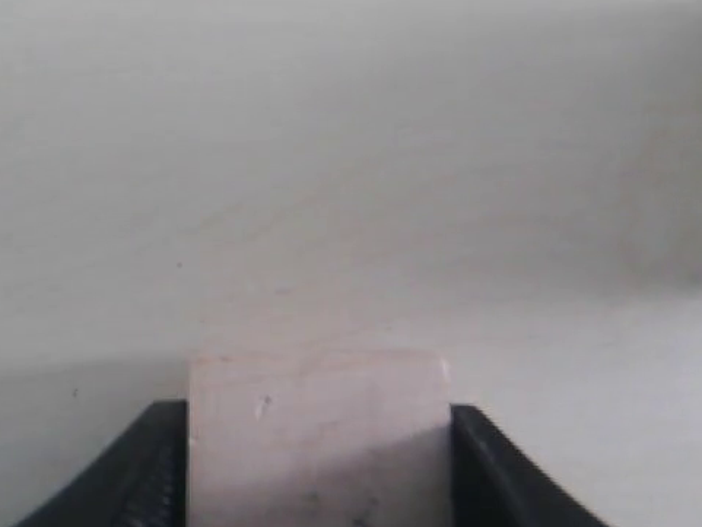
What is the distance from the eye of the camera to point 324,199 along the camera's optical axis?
167 mm

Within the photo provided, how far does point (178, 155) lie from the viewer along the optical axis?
6.35 inches

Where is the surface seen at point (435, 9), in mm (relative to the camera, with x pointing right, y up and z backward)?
(21, 63, -180)

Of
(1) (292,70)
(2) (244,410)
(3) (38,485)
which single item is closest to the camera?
(2) (244,410)

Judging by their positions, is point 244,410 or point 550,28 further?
point 550,28

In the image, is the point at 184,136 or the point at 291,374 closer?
the point at 291,374

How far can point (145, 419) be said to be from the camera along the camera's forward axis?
0.105 metres

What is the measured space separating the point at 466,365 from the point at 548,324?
2.3cm

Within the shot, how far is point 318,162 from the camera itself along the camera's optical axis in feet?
0.551

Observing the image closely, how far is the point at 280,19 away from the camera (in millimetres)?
171

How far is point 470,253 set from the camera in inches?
6.80

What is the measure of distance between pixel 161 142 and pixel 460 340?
0.083 metres

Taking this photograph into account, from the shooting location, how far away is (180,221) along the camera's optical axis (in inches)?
6.28

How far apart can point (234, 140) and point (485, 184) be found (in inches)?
2.40

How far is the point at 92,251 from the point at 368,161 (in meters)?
0.066

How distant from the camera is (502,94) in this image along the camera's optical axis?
180 millimetres

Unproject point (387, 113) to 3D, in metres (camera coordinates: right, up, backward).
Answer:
(0.009, 0.036, -0.173)

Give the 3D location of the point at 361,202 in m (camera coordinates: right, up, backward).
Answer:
(0.002, 0.014, -0.169)

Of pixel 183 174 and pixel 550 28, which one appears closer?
pixel 183 174

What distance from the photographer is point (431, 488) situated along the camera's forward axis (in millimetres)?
107

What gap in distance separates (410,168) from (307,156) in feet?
0.082

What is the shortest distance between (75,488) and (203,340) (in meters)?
0.073

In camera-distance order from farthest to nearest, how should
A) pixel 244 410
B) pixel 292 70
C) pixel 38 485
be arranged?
pixel 292 70 > pixel 38 485 > pixel 244 410
